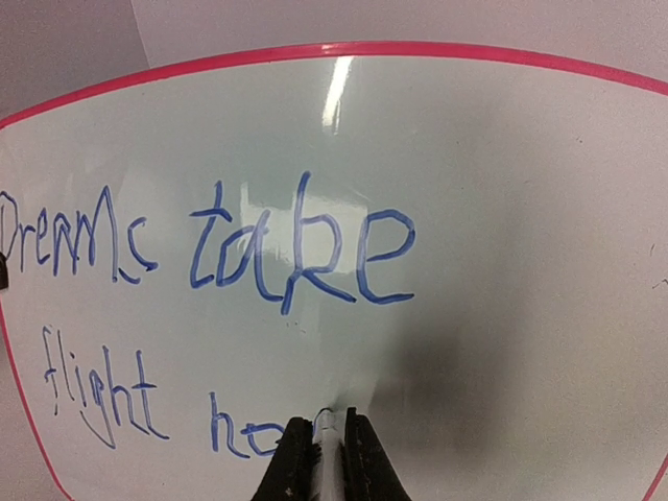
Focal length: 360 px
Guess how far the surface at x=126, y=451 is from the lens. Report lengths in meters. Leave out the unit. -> 0.165
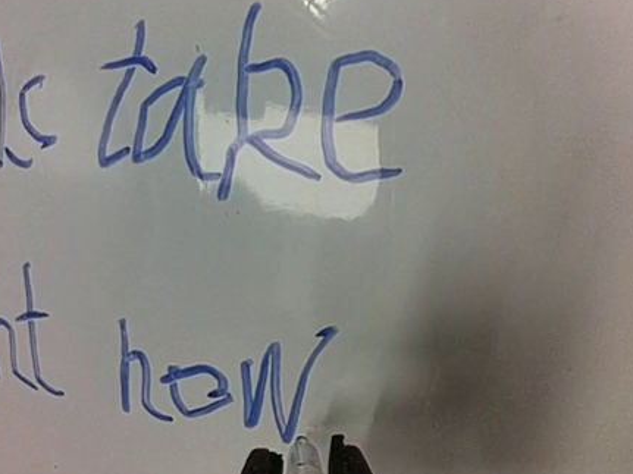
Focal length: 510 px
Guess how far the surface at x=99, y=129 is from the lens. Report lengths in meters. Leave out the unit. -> 0.136
